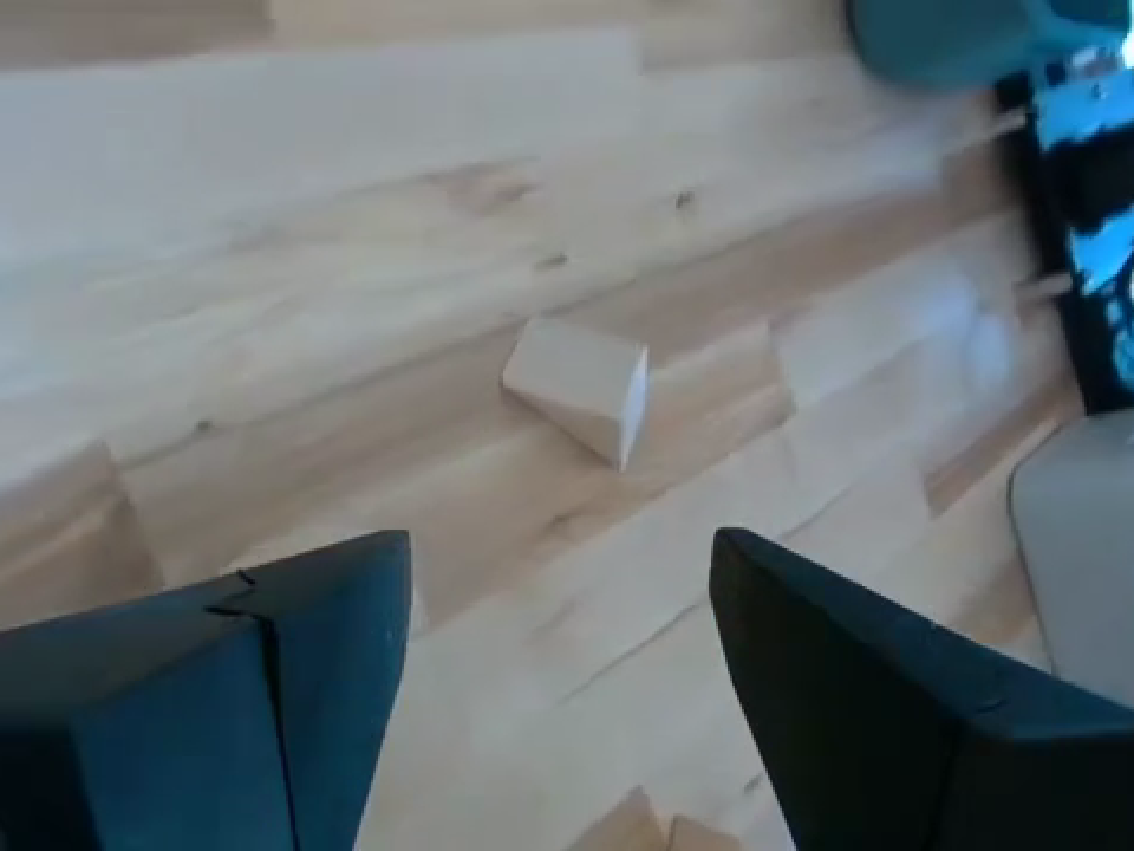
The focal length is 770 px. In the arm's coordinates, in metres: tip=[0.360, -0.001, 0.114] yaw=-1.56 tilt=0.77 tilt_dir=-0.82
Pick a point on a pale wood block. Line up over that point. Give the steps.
Pale wood block: pixel (582, 386)
Spot straight below the gripper: (278, 554)
Error right in the image ~ 0.091 m
Error up in the image ~ 0.052 m
Image right, in the arm's axes = (cos(yaw), sin(yaw)) = (cos(-1.56), sin(-1.56)) = (0.011, -1.000)
Image up, in the arm's axes = (-sin(yaw), cos(yaw)) = (1.000, 0.011)
Move = error right * image right + error up * image up = 0.091 * (0.011, -1.000) + 0.052 * (1.000, 0.011) = (0.053, -0.090) m
Goal = tip + move = (0.360, -0.001) + (0.053, -0.090) = (0.413, -0.091) m
Distance to move = sqrt(0.053**2 + (-0.090)**2) = 0.104 m
Lined up already (within 0.02 m)? 0.104 >= 0.02, so no
